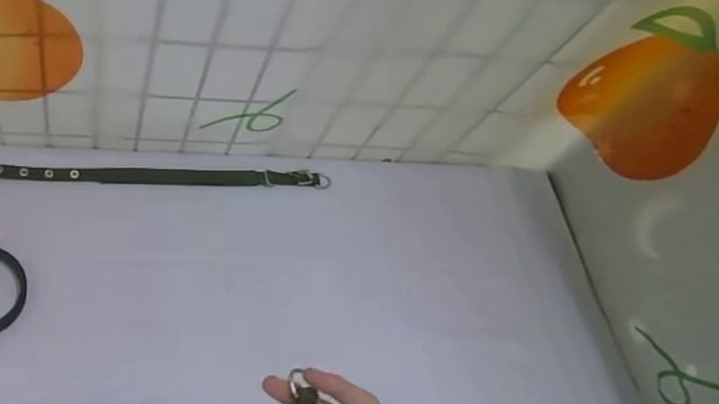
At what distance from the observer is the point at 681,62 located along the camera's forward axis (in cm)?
70.6

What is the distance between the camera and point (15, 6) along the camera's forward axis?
50.5 centimetres

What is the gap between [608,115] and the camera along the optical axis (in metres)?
0.78

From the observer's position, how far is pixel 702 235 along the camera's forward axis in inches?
26.69

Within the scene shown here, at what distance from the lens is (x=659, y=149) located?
74.0 centimetres

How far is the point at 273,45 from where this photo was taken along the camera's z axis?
0.61 metres

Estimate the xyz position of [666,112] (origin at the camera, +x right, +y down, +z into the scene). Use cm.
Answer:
(25.7, -8.9, 72.8)

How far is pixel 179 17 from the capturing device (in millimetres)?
557

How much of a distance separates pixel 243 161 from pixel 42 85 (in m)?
0.25

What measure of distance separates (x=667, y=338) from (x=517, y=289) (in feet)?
0.43

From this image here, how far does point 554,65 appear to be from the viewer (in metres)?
0.72

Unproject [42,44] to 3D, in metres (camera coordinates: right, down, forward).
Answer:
(-0.270, -0.157, 0.553)

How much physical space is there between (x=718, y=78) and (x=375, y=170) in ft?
1.00

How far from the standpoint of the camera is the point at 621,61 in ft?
2.40

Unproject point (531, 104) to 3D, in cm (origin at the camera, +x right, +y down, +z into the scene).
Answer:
(16.2, -10.9, 78.1)
